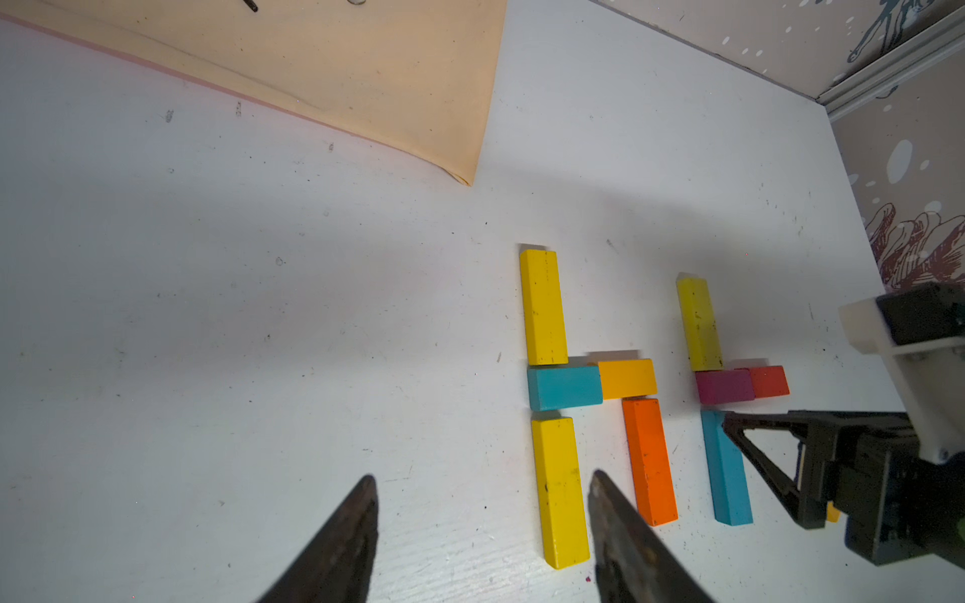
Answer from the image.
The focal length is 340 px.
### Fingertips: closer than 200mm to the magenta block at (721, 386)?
No.

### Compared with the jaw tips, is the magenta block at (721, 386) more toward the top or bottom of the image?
Top.

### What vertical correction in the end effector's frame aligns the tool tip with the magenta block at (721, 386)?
Down by 13.3cm.

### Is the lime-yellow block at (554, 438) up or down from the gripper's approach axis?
Down.

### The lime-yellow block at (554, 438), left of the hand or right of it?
Right.

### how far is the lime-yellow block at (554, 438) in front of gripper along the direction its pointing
11.8cm.

